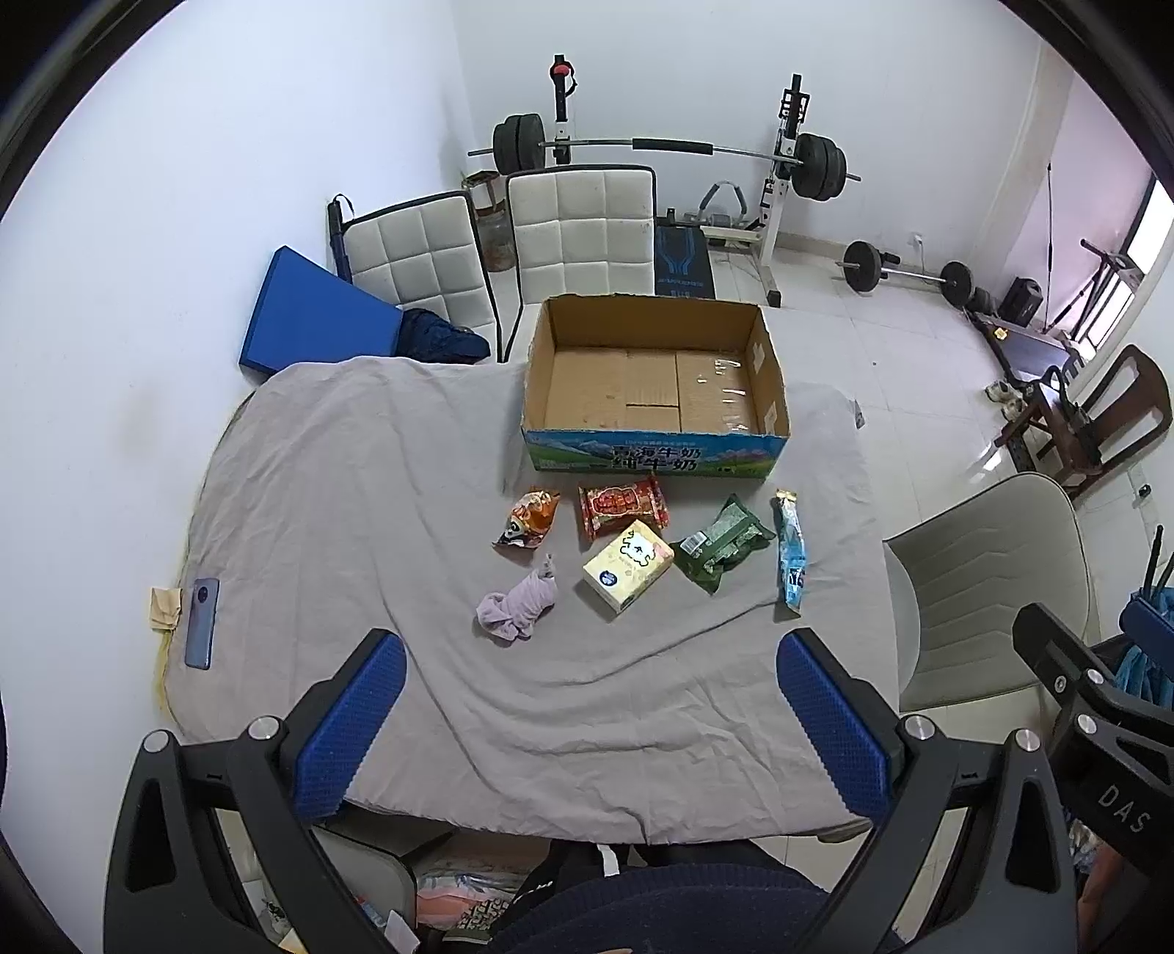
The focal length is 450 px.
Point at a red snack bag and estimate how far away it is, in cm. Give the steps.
Location: (624, 503)
Edge pixels: (581, 515), (666, 501)
Size in pixels = sqrt((666 - 581)^2 + (515 - 501)^2) = 86 px
Physical size: about 10.8 cm
Distance from the camera = focal length * physical size / size in pixels = 450 * 10.8 / 86 = 56.5 cm
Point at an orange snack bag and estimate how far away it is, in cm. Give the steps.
Location: (529, 517)
Edge pixels: (516, 547), (544, 490)
Size in pixels = sqrt((544 - 516)^2 + (547 - 490)^2) = 64 px
Physical size: about 7.9 cm
Distance from the camera = focal length * physical size / size in pixels = 450 * 7.9 / 64 = 55.5 cm
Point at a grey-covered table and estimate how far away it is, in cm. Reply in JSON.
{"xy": [352, 500], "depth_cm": 59.7}
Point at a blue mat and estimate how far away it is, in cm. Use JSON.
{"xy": [316, 323], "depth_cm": 82.5}
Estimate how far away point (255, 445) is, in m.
0.643
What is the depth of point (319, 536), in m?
0.570
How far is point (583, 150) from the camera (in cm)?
161.4
